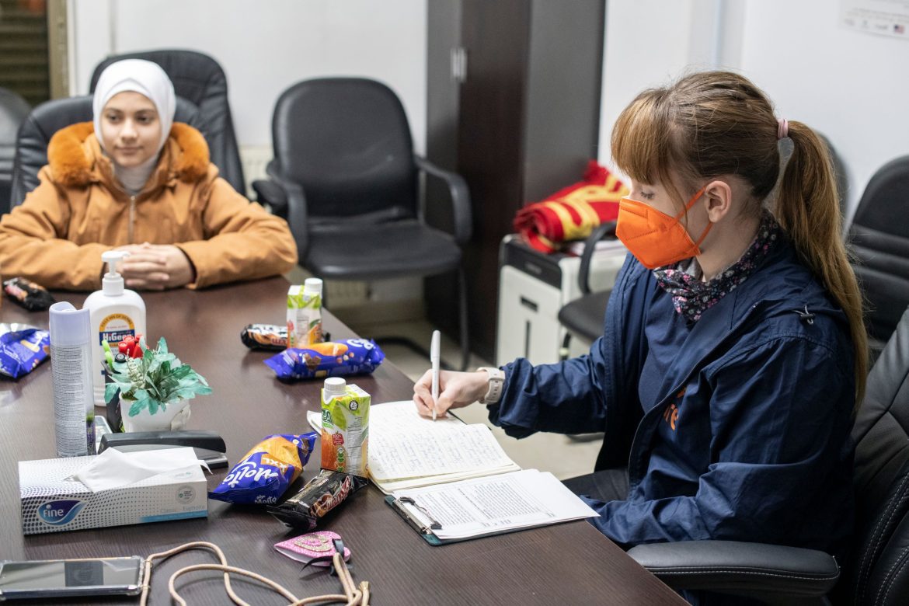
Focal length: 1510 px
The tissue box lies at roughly 1.77 m from the camera.
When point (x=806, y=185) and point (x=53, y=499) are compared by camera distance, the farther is point (x=806, y=185).
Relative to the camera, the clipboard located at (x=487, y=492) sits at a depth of 1.91 m.
